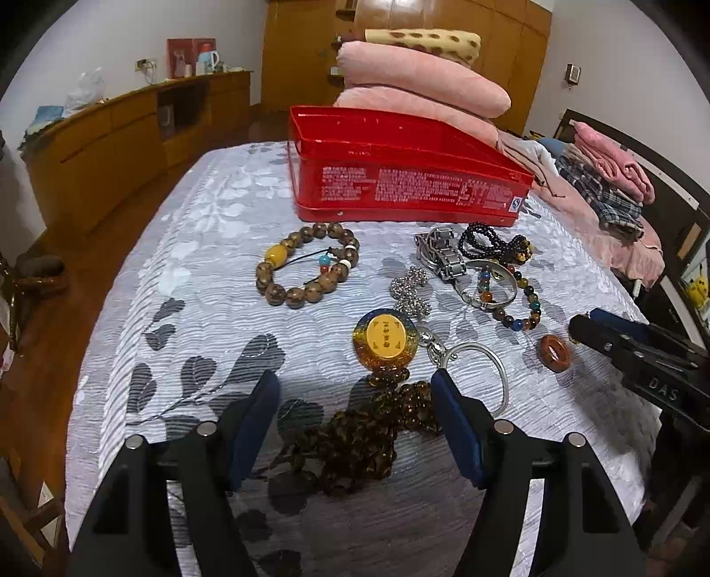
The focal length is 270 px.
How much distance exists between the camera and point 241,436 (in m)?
0.069

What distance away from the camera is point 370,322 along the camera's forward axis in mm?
145

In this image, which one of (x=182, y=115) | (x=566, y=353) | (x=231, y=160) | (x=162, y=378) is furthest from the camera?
(x=182, y=115)

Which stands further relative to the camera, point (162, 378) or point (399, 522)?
point (162, 378)

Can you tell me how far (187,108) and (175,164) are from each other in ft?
1.976

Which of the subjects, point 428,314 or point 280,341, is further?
point 428,314

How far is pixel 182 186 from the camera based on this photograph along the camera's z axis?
24.7 centimetres

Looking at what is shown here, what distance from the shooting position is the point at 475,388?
0.132m

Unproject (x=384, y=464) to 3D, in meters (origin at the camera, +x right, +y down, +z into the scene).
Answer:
(0.012, 0.066, 0.096)

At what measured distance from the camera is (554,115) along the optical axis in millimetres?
1838

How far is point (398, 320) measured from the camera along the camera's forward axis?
146mm

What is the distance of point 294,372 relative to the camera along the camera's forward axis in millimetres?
126

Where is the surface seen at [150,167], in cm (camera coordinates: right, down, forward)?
(-124.2, -81.4, 114.8)

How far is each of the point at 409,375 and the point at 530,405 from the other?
0.078 m

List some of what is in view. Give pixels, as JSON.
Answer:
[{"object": "long wooden sideboard", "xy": [111, 147]}]

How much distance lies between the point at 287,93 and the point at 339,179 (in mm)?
3960

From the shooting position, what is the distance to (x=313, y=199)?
0.200 meters

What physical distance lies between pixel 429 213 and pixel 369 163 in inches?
3.09
